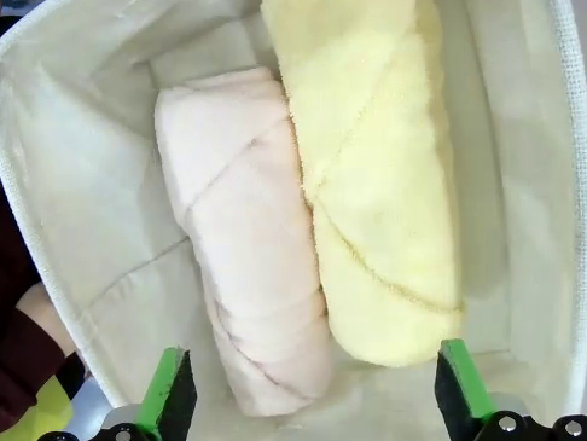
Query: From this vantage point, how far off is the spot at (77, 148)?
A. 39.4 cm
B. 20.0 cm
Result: B
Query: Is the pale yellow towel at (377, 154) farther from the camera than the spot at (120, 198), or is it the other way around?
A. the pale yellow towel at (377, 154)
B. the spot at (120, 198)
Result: B
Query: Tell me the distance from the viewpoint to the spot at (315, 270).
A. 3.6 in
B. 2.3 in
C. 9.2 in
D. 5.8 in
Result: C
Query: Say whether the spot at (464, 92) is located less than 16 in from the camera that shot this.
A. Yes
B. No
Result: A
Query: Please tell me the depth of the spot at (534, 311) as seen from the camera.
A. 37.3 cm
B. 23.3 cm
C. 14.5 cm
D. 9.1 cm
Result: B
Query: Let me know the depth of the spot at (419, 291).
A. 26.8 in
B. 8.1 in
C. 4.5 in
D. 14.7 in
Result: B
